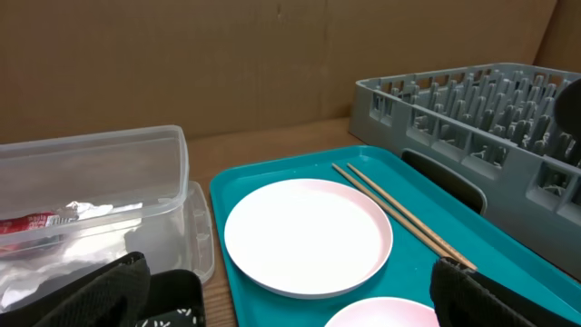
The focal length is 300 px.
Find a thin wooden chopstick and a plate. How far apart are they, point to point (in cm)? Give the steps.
Thin wooden chopstick: at (410, 216), depth: about 37.0 cm
Plate: at (310, 234), depth: about 34.6 cm
Difference across the image: about 12.9 cm
Depth difference = 37.0 - 34.6 = 2.4 cm
Total distance = sqrt(difference across the image^2 + depth difference^2) = sqrt(12.9^2 + 2.4^2) = 13.1 cm
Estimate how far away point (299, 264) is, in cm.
30.7
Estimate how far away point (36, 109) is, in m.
0.488
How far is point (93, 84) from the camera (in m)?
0.497
